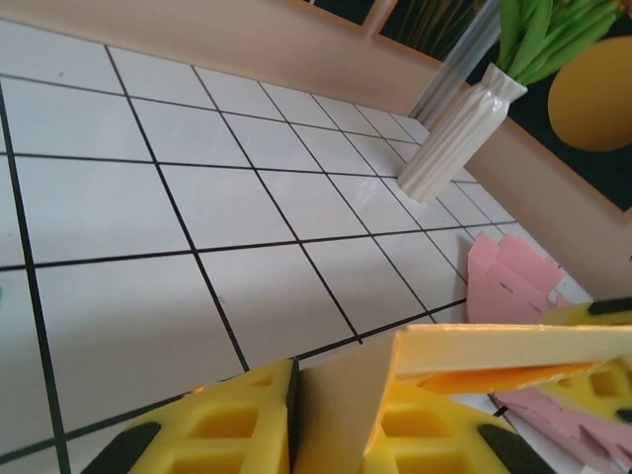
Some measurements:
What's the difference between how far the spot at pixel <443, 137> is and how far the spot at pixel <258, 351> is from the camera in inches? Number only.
9.1

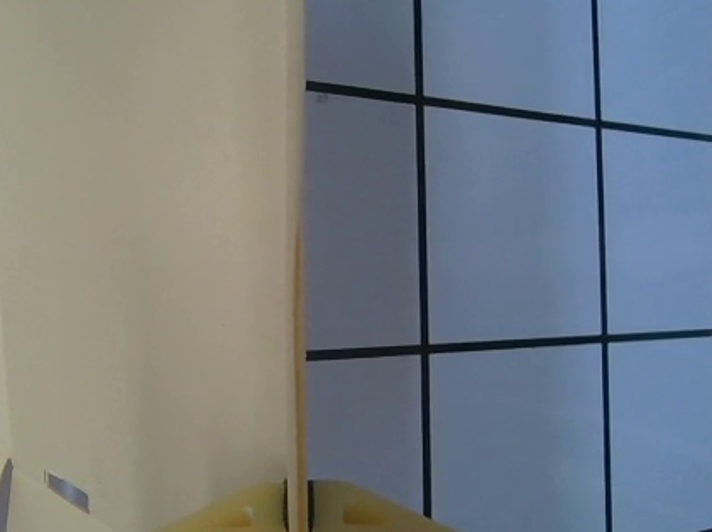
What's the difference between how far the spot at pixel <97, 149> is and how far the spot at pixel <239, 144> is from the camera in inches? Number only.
1.1

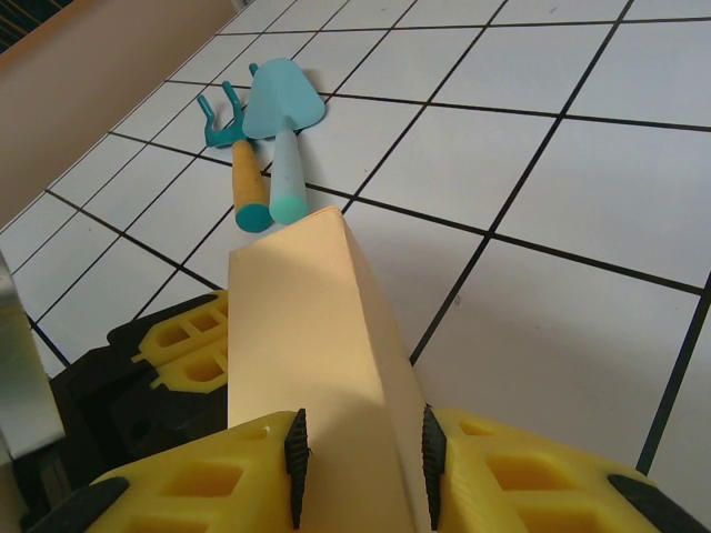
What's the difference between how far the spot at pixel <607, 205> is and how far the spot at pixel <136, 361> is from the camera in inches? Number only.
3.4

